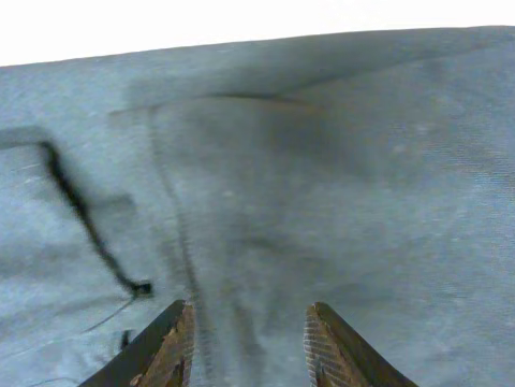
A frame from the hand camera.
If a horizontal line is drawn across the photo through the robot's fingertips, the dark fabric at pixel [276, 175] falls above it.
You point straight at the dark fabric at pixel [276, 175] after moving 1.3 cm right and 0.9 cm up.
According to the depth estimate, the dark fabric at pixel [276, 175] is 16.8 cm from the camera.
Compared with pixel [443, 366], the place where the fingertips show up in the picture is higher.
